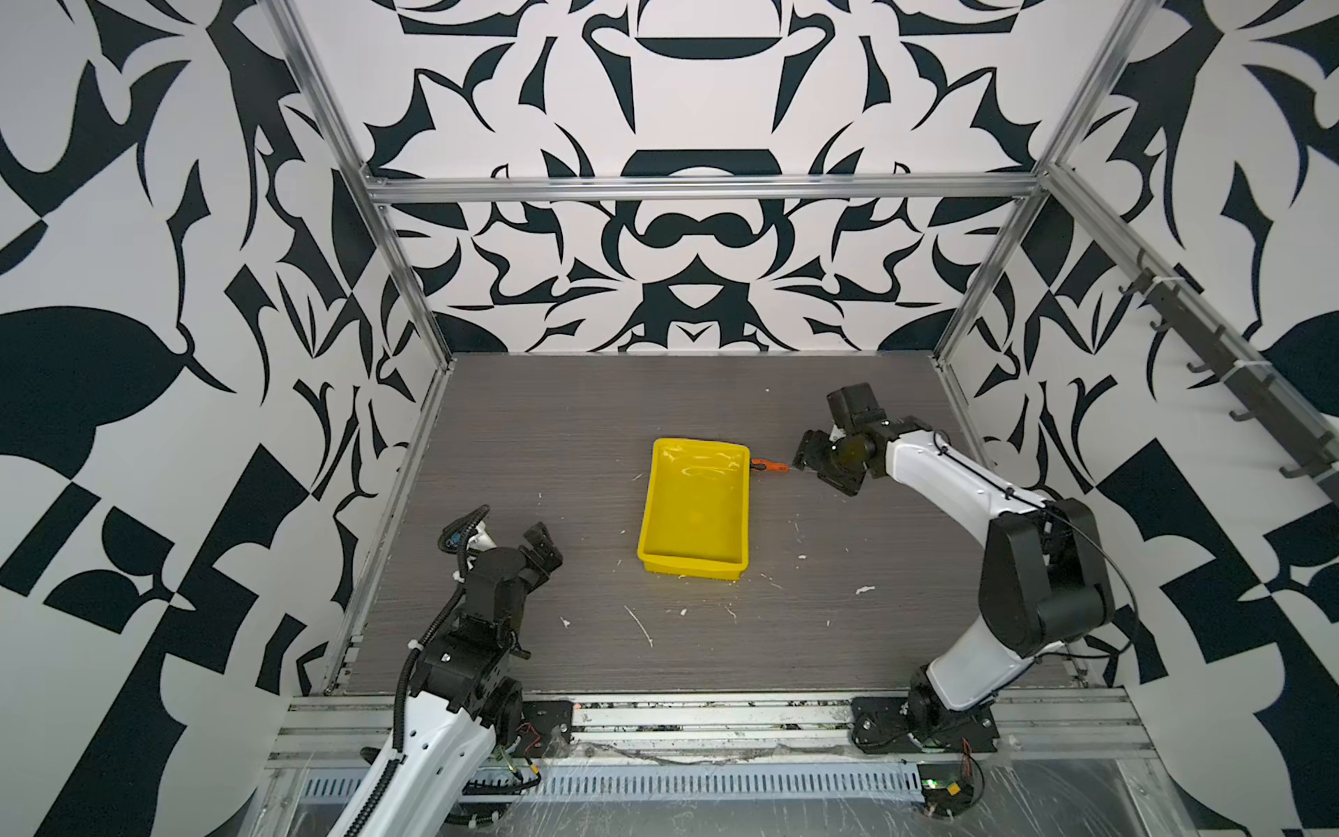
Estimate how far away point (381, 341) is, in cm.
104.4
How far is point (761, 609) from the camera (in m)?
0.868
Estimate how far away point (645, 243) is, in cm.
106.7
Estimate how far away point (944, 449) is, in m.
0.608
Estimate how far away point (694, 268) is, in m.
1.110
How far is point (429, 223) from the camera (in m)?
1.019
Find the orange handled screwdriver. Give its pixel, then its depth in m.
(758, 464), 1.015 m
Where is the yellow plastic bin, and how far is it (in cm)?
(695, 510), 98.8 cm
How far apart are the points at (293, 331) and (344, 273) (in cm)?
16.8
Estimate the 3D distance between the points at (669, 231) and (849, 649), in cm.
80.8
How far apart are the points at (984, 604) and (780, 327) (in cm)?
81.2
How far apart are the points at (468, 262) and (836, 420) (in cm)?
79.8
